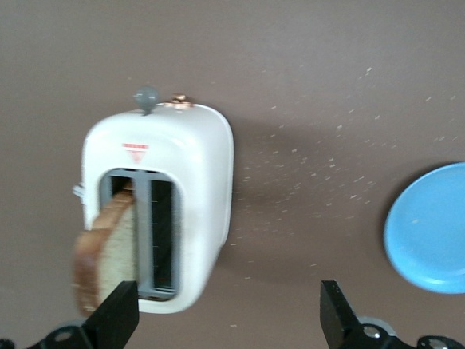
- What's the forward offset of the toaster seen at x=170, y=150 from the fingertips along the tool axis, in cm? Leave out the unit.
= 13.1
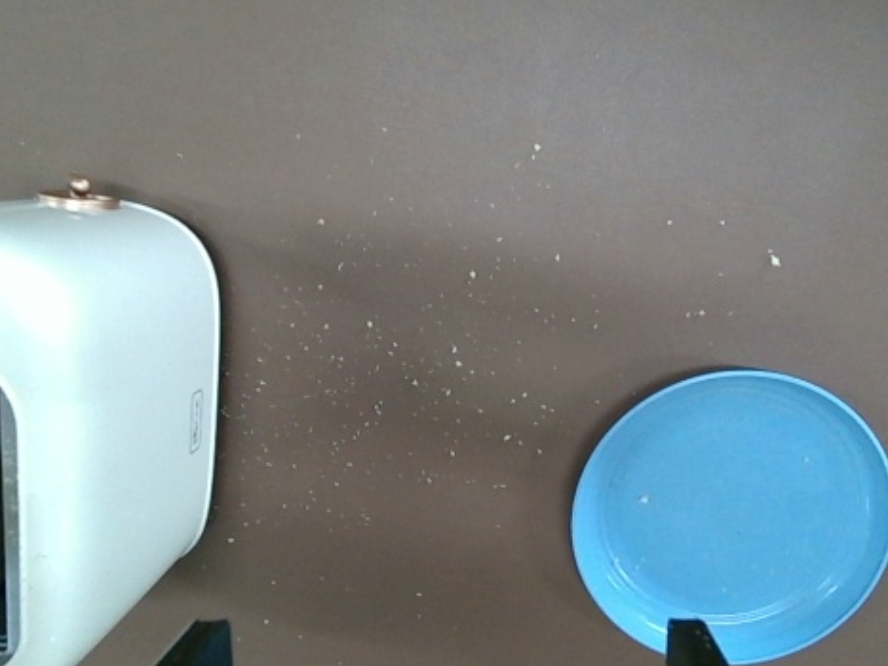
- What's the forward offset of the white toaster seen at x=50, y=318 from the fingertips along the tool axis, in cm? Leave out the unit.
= 13.5
